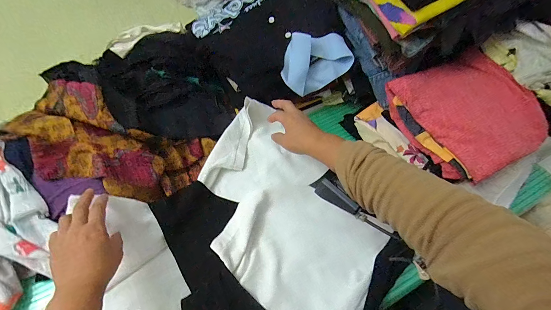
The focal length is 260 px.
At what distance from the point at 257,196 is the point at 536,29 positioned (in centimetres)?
59.2

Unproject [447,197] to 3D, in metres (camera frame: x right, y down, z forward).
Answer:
(0.188, 0.046, 0.287)

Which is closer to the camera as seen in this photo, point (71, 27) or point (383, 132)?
point (383, 132)

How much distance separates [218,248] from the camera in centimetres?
44.1

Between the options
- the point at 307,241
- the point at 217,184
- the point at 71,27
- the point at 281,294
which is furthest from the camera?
the point at 71,27

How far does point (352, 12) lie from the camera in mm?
524

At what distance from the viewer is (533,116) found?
19.14 inches

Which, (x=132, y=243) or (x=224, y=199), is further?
(x=224, y=199)

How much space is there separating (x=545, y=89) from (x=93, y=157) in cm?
82.2

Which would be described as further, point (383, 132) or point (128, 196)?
point (383, 132)

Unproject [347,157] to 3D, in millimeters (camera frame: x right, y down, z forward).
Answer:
(102, 4, 368)

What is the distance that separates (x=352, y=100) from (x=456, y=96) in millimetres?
201

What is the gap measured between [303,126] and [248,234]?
214mm

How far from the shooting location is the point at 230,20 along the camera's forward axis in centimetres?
60.3

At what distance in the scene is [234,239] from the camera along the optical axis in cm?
45.9

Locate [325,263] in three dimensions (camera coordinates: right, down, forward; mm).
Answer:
(86, 186, 450)

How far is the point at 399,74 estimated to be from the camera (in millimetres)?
527

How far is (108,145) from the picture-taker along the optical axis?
45.7 cm

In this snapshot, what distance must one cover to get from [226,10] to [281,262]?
1.888 feet

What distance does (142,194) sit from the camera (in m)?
0.469

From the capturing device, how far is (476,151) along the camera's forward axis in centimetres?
46.3

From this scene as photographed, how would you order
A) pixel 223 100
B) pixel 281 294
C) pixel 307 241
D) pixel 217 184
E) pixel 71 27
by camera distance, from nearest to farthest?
1. pixel 281 294
2. pixel 307 241
3. pixel 217 184
4. pixel 223 100
5. pixel 71 27

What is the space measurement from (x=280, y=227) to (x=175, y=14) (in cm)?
86.7
